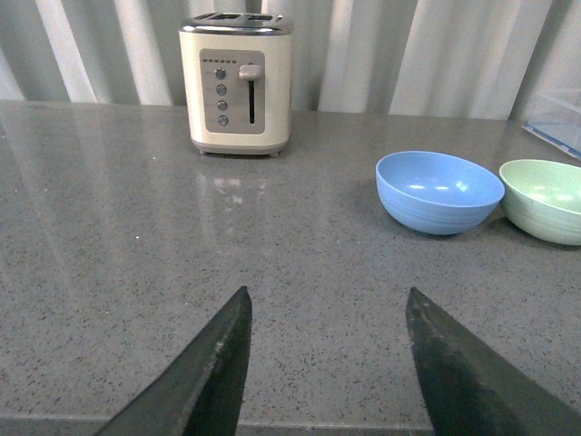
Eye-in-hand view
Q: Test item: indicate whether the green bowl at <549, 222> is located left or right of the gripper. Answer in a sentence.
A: From the hand's current position, the green bowl at <549, 222> is to the right.
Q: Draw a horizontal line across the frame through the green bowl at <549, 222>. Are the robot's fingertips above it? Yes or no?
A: No.
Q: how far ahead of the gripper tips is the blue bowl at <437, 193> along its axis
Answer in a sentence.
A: The remaining forward travel before the fingers are even with the blue bowl at <437, 193> is 32 centimetres.
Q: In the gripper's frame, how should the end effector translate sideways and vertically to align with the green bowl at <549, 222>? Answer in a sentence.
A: The in-plane displacement from the gripper axis to the green bowl at <549, 222> amounts to 25 centimetres right and 11 centimetres down.
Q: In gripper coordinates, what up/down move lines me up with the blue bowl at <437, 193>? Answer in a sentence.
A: For the arm to point straight at the blue bowl at <437, 193>, its up/down shift in the end effector's frame is 12 centimetres down.
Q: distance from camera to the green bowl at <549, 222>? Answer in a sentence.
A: From the lens, the green bowl at <549, 222> is about 36 centimetres away.
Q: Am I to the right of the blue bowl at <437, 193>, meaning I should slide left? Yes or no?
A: No.
